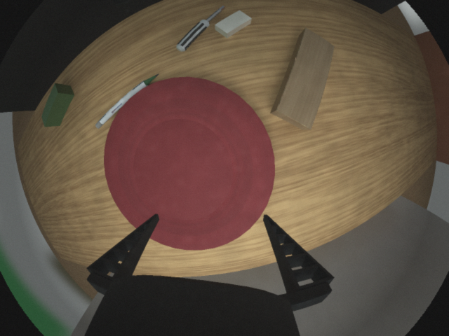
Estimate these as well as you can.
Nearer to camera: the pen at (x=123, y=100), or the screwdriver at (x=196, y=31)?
the screwdriver
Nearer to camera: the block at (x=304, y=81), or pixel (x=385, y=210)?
the block at (x=304, y=81)
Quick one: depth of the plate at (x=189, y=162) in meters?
0.206 m
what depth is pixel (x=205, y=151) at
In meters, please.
0.202 m
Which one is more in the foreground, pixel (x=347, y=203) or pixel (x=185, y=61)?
pixel (x=185, y=61)
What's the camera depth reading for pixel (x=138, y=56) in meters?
0.171 m
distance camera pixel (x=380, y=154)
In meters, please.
0.199 m
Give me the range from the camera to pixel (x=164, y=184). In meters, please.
0.214 m
